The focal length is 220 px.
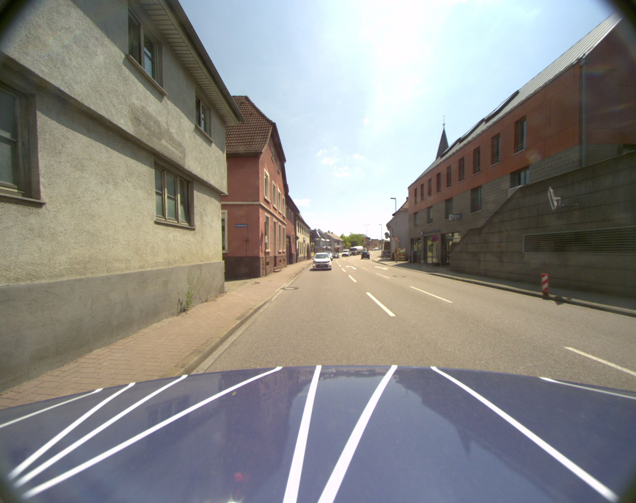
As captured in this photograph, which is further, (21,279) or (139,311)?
(139,311)

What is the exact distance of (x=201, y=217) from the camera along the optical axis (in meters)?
6.14

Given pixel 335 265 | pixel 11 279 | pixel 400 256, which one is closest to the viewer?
pixel 11 279

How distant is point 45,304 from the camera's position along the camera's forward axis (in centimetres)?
255

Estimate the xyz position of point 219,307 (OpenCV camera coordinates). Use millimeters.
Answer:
(-2818, 1492, 6299)

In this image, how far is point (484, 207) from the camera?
15.1 m

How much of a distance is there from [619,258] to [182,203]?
12601mm

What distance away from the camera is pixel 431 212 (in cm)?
2332

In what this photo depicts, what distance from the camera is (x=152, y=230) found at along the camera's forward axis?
4307mm

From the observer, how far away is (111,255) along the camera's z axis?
343 cm

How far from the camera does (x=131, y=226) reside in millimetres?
3836

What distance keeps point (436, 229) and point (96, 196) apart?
23.4m

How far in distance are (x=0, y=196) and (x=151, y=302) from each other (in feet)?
7.79

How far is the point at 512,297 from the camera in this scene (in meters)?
7.93

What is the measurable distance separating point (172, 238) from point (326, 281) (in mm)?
8405

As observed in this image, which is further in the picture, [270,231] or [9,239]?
[270,231]

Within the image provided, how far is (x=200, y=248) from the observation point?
613 cm

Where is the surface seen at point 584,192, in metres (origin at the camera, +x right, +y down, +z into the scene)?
(9.04, -2.09, 7.60)

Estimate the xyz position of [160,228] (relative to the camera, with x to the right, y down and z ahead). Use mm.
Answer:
(-3347, -537, 4695)

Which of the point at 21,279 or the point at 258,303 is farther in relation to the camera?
the point at 258,303

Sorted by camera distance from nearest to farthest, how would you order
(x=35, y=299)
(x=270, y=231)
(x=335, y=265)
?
(x=35, y=299), (x=270, y=231), (x=335, y=265)

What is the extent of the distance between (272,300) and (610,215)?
11137 millimetres

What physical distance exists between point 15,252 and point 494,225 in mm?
15458
